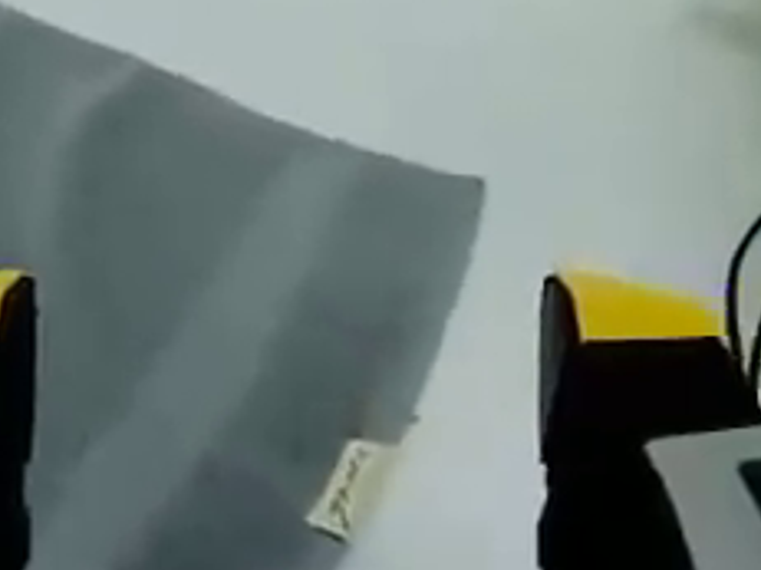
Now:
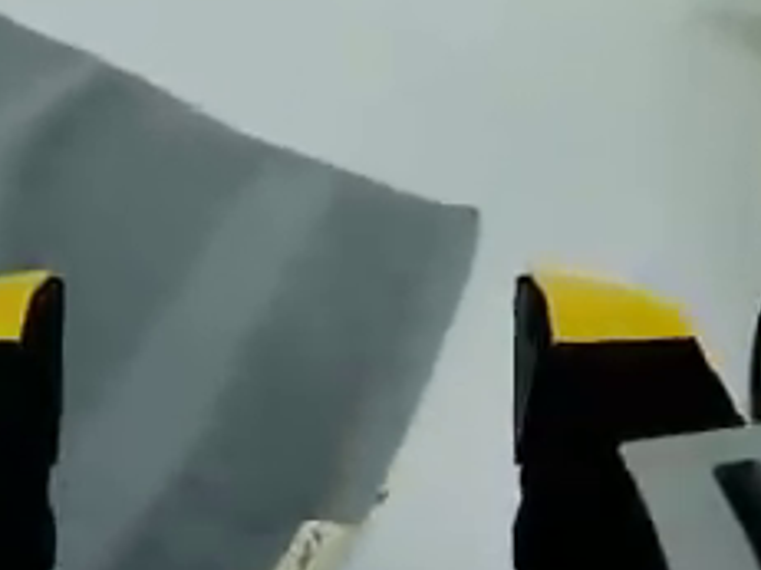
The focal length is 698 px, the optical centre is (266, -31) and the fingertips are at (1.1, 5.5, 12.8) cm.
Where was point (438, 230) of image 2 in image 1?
[448, 198]
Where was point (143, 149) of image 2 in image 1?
[187, 138]
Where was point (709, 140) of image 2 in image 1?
[685, 119]
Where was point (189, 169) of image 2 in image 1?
[229, 153]
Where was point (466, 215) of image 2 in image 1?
[472, 185]
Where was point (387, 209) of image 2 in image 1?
[404, 181]
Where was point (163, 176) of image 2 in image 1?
[206, 160]
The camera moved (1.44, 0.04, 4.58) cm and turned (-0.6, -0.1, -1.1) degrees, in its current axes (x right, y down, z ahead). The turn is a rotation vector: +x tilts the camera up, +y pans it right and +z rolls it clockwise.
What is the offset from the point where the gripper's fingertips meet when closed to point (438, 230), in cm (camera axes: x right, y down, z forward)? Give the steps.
In image 1: (448, 198)
Lens distortion: large, but it mostly cancels out here
Corrected for the turn = (448, 198) rotated by (0.6, 0.1, 1.1) degrees = (444, 193)
Shift in y = 193 - 230 = -37 px
Pixels from centre = 193 - (-31) = 224 px
Depth = (focal length * move down - pixels from centre * move ahead) / shift = (698 * 0.04 - 224 * 4.58) / (-37) = (27.92 - 1025.92) / (-37) = -998 / (-37) = 27.0 cm
Right of the camera ≈ 7.1 cm
Down from the camera ≈ 10.9 cm
From the fingertips = (right, down, depth) - fingertips = (7.1, 10.9, 27.0) - (1.1, 5.5, 12.8) = (6.0, 5.4, 14.2) cm
Between the fingers? no
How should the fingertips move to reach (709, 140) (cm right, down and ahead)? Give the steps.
In image 1: (685, 119)
Lens distortion: too large to triangulate
Depth by eye ≈ 28.0 cm
Right of the camera ≈ 21.4 cm
Down from the camera ≈ 8.2 cm
From the fingertips = (right, down, depth) - fingertips = (21.4, 8.2, 28.0) - (1.1, 5.5, 12.8) = (20.3, 2.7, 15.2) cm
Between the fingers? no
